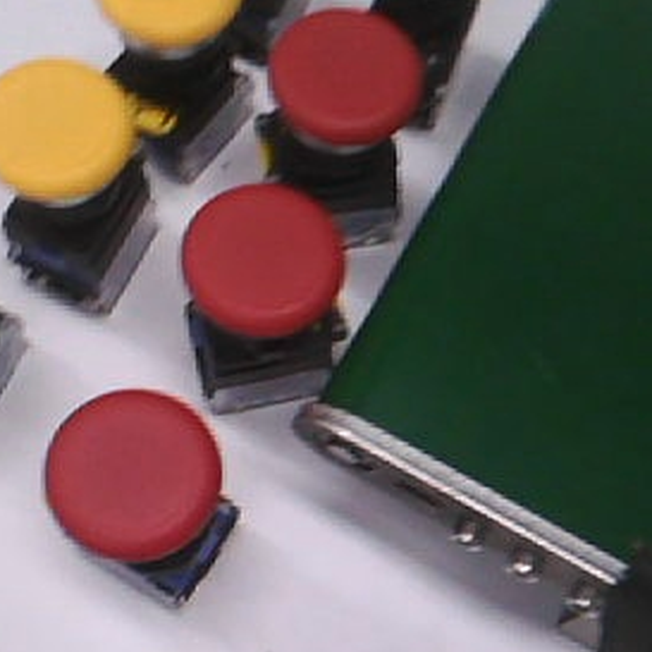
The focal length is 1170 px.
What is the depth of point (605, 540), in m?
0.253
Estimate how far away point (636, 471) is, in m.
0.259
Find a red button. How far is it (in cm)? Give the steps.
Position in the image: (132, 466)
Edges: (46, 476), (220, 476)
Span in the image = 220 - 46 = 174 px
Real span ~ 3.7 cm
Distance from the camera = focal length * real span / span in the image = 1170 * 3.7 / 174 = 24.9 cm
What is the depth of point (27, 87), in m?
0.278
